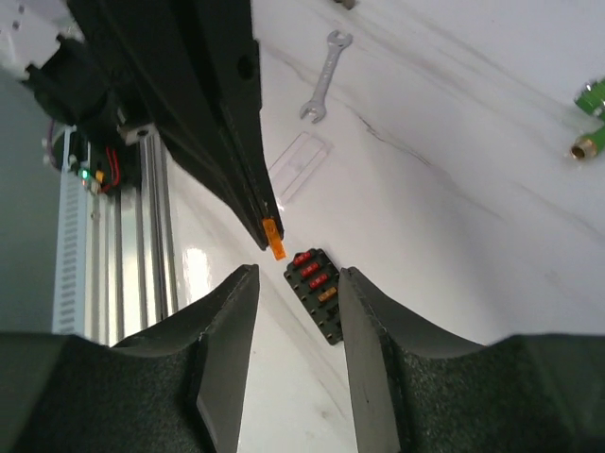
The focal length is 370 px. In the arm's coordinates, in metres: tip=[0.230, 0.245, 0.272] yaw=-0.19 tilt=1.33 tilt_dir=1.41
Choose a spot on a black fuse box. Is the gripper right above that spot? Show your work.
Black fuse box: pixel (312, 276)
Spot straight below the gripper: (333, 355)
Offset right in the image ≈ -0.017 m
Offset up in the image ≈ 0.076 m
Image right, in the arm's axes = (cos(yaw), sin(yaw)) = (cos(-0.19), sin(-0.19)) = (0.982, -0.189)
Image up, in the arm's axes = (-sin(yaw), cos(yaw)) = (0.189, 0.982)
Move = offset right * image right + offset up * image up = -0.017 * (0.982, -0.189) + 0.076 * (0.189, 0.982) = (-0.002, 0.078) m
Target = tip + move = (0.230, 0.245) + (-0.002, 0.078) = (0.228, 0.323) m
Length of the move = sqrt((-0.002)^2 + 0.078^2) = 0.078 m
Lined up (within 0.02 m)? 0.078 >= 0.02, so no
